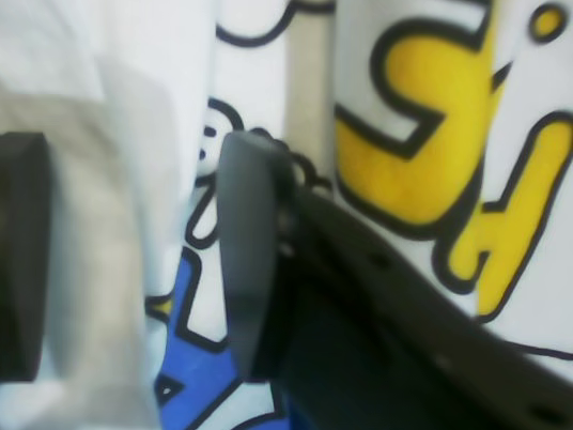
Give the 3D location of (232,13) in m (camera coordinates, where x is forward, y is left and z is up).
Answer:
(0.133, 0.013, 0.046)

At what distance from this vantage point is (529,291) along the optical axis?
0.213 metres

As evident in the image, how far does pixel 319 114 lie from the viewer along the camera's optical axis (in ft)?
0.487

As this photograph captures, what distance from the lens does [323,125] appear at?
14.9 cm

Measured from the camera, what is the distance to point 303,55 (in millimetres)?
144

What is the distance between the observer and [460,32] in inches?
5.28

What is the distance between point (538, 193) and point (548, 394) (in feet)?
0.484

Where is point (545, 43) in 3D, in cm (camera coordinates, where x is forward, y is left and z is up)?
(17.9, -6.9, 4.7)

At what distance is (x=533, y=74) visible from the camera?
0.596 ft

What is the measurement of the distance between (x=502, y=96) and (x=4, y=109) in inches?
5.37

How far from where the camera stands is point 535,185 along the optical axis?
7.76 inches

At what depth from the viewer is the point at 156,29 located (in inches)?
4.43

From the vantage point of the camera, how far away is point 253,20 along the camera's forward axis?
5.39 inches

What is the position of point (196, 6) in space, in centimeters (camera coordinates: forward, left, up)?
(11.5, 1.8, 4.1)
